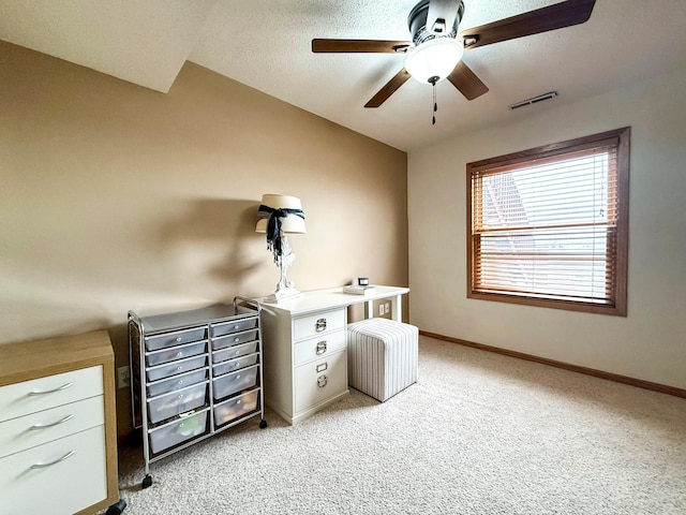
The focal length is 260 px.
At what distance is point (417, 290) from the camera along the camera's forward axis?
363 centimetres

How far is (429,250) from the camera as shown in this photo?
3502 millimetres

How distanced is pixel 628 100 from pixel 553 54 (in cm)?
102

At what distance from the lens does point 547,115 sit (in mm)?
2566

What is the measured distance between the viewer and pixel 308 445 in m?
1.58

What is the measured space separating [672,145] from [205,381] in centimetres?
372

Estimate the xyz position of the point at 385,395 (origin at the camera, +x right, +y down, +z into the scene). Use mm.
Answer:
(326, 1060, 2037)

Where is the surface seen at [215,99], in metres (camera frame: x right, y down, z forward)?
(-0.96, -1.19, 2.00)

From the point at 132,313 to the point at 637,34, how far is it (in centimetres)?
348

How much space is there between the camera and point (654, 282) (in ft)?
7.01

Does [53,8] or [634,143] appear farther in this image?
[634,143]

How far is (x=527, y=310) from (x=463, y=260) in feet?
2.72

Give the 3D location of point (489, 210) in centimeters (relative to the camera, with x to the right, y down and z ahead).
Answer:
(168, -53, 303)

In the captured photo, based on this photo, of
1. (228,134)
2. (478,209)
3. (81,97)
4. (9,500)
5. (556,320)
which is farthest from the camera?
(478,209)

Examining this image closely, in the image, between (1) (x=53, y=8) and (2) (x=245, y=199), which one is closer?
(1) (x=53, y=8)

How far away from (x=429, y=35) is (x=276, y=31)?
900 mm

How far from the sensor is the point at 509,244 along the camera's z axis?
290cm

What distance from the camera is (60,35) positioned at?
4.33ft

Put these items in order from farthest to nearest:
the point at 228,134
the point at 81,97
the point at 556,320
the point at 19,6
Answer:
the point at 556,320 → the point at 228,134 → the point at 81,97 → the point at 19,6

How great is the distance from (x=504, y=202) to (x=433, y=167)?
0.95 metres

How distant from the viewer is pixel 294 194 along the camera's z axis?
245cm

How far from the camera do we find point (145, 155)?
5.65 feet

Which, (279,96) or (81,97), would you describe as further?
(279,96)
